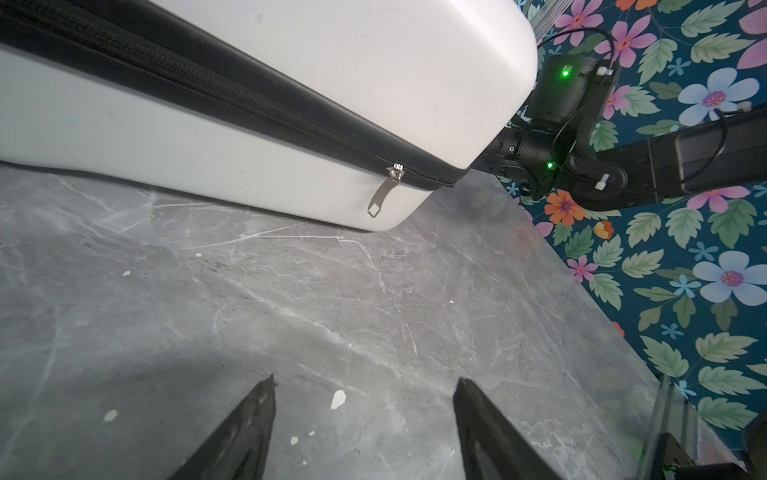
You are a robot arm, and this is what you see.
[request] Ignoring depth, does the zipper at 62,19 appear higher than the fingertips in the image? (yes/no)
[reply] Yes.
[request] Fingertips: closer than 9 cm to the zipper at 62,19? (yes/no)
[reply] No.
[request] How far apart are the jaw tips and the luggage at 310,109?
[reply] The fingertips are 5.5 in from the luggage at 310,109.
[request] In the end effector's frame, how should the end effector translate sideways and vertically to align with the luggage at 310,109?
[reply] In the end effector's frame, pointing the fingers straight at the luggage at 310,109 calls for a shift of 1.2 in left and 3.3 in up.
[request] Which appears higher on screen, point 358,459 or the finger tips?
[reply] In the image, the finger tips appear higher than point 358,459.
